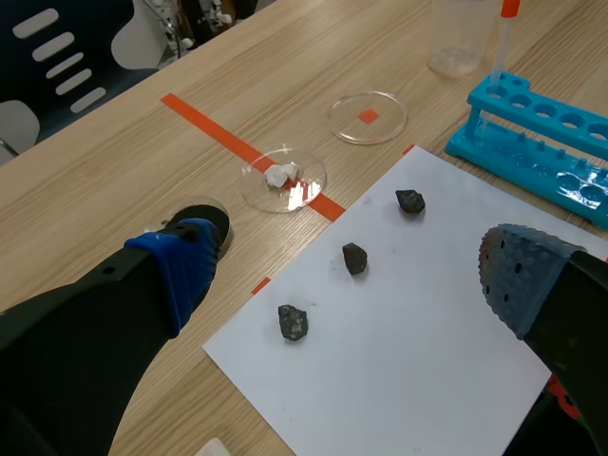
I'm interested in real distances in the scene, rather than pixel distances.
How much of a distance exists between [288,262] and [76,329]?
27.6 centimetres

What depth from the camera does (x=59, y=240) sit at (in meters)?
0.386

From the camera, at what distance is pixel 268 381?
285 millimetres

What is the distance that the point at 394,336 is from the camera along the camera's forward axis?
293mm

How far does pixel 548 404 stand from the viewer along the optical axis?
256mm

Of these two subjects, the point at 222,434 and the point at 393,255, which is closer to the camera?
the point at 222,434

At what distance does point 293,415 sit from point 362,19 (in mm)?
555

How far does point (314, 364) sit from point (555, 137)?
0.267 metres

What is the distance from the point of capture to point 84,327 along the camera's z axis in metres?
0.070

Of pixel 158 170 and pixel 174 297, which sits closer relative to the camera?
pixel 174 297

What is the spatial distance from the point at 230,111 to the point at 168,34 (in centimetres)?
161.2

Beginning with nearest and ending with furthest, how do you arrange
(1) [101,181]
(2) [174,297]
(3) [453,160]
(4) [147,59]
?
1. (2) [174,297]
2. (3) [453,160]
3. (1) [101,181]
4. (4) [147,59]

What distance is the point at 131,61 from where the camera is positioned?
1698 mm

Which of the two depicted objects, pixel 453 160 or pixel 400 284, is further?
pixel 453 160

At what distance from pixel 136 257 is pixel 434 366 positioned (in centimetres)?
25.1

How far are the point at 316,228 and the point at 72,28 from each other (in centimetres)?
93.9

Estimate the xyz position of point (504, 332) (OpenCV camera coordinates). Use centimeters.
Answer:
(15.2, 7.6, 28.5)

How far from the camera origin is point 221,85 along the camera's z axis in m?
0.510

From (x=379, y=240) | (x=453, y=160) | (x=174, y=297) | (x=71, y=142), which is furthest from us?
(x=71, y=142)

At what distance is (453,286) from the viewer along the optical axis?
311 mm

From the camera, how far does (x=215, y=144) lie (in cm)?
44.4

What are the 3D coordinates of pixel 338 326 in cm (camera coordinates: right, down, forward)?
(2.5, 7.4, 30.3)

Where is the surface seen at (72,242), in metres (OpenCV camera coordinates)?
(-0.242, 0.008, 0.382)
